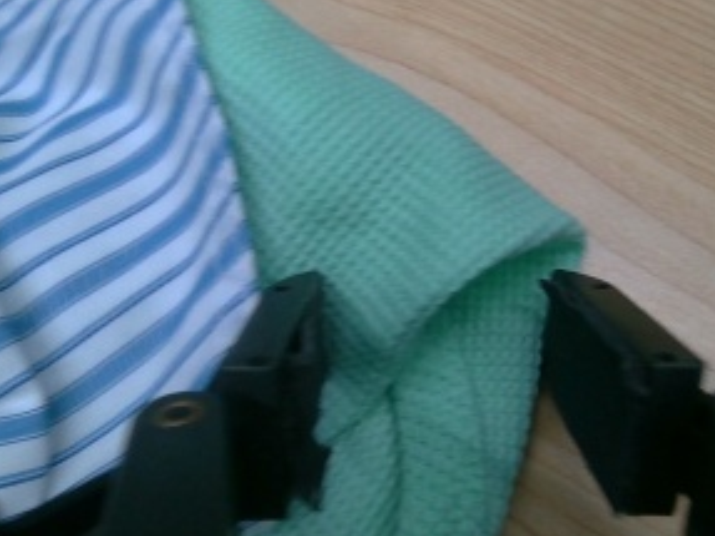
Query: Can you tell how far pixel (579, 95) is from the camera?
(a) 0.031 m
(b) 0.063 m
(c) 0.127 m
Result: c
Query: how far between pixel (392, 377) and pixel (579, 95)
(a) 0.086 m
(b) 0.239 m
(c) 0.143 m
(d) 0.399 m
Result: a
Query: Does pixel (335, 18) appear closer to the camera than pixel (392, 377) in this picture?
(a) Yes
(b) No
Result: b
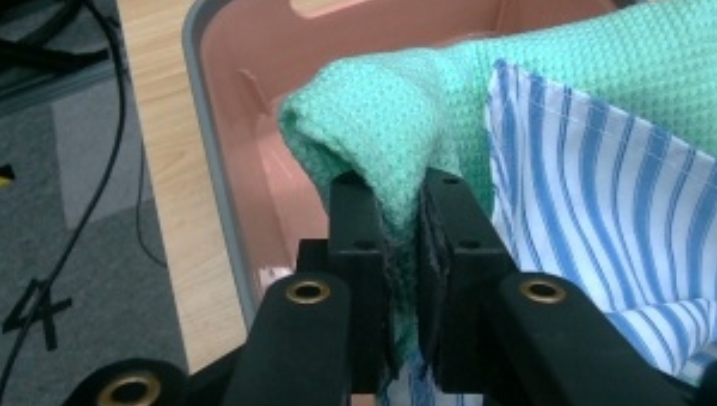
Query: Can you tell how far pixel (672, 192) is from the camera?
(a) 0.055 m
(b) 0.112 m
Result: b
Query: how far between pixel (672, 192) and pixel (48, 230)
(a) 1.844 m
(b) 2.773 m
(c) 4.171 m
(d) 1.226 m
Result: d
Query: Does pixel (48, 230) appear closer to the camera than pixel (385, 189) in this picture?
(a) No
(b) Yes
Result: a
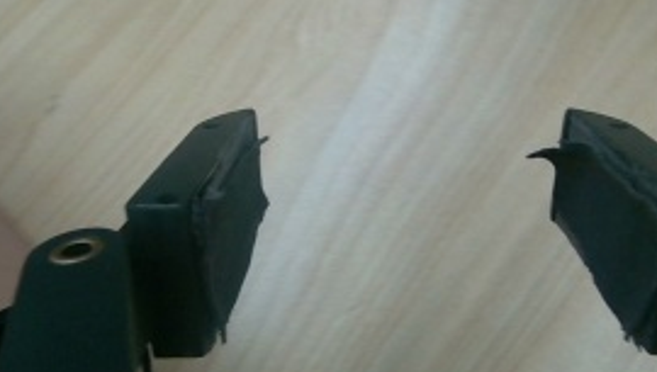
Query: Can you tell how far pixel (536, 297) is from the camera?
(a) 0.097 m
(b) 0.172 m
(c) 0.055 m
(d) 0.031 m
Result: b
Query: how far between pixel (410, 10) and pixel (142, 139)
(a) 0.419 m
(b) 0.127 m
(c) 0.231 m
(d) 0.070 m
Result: b
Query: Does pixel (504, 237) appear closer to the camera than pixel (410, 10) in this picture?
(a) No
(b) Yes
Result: b
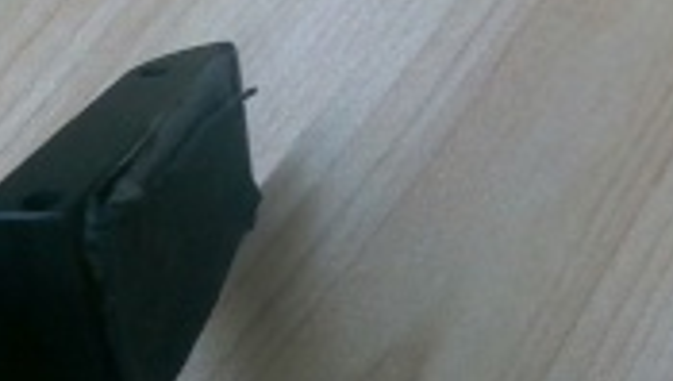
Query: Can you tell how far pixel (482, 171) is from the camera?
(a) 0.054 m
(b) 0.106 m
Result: b
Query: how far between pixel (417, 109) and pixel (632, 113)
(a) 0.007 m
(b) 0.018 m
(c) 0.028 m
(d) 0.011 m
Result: c
